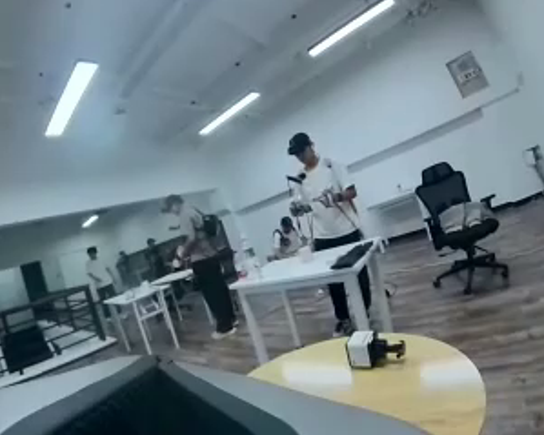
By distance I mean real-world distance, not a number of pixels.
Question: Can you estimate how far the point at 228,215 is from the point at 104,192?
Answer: Just about 11 ft.

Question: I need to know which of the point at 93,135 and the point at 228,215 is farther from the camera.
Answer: I'd go with the point at 228,215.

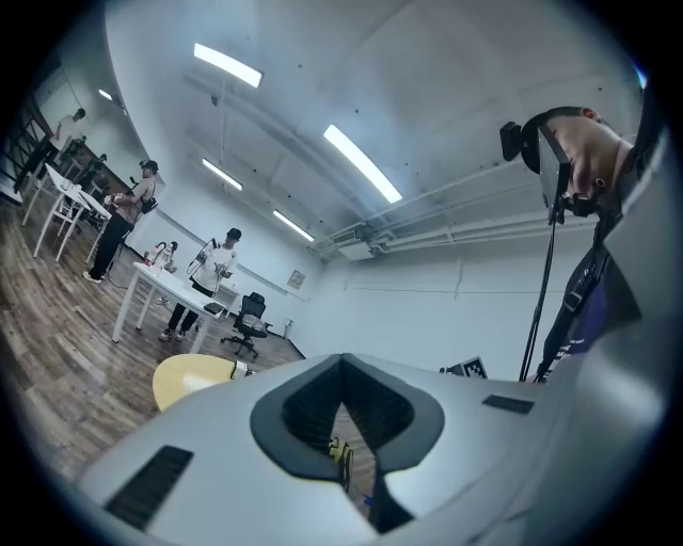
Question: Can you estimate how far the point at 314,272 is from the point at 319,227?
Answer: Just about 7 ft.

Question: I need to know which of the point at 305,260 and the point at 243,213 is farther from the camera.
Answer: I'd go with the point at 305,260.

